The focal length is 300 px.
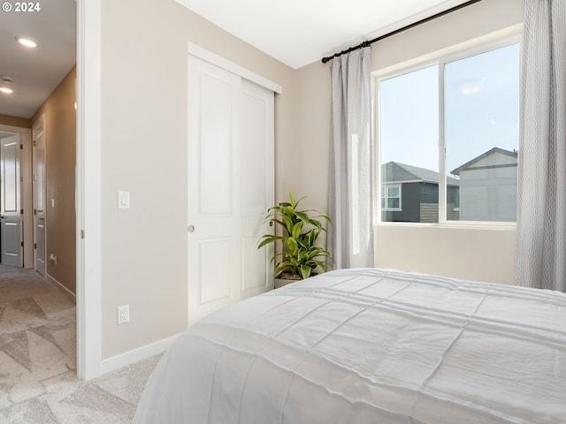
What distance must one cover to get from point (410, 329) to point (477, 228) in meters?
1.94

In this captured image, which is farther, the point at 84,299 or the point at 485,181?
the point at 485,181

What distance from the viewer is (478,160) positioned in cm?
253

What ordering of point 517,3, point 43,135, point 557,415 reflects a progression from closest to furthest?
point 557,415 < point 517,3 < point 43,135

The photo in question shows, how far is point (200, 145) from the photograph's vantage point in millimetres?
2609

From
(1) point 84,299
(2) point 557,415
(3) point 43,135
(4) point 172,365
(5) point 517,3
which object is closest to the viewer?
(2) point 557,415

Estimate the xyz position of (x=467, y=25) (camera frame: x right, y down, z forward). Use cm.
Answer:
(147, -149, 243)

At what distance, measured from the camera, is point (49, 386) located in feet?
5.75

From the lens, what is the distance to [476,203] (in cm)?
253

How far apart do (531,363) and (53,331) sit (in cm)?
318

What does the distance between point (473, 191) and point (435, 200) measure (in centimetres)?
30

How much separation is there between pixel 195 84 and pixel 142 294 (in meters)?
1.72

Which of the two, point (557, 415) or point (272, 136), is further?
point (272, 136)

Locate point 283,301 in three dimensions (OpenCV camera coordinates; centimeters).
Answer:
(0, 33, 112)

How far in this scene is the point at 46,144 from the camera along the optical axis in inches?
169

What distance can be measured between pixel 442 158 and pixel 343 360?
249 cm

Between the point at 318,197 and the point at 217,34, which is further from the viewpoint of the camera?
the point at 318,197

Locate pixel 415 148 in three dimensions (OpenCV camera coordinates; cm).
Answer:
(126, -60, 290)

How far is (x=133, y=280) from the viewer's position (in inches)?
81.2

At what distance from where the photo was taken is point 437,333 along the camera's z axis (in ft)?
2.79

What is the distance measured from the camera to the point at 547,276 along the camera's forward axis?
2.06 m

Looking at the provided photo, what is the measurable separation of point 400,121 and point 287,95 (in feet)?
4.22

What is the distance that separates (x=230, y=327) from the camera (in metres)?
0.93
